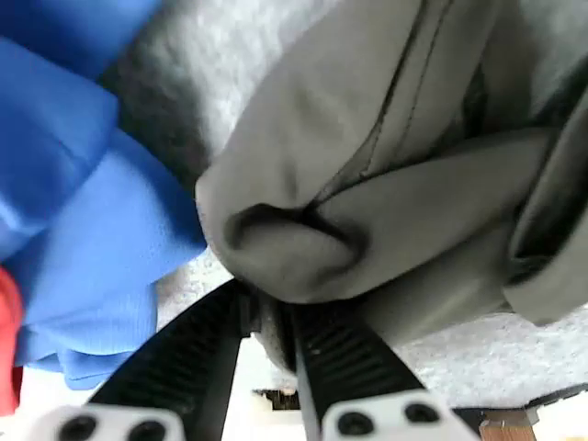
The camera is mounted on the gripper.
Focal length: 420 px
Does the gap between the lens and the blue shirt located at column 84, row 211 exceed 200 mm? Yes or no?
No
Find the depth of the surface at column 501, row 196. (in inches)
4.4
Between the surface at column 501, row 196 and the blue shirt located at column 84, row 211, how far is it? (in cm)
10.6
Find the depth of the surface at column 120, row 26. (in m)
0.088
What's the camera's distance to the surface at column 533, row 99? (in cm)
10.4
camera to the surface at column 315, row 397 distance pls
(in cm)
8.3
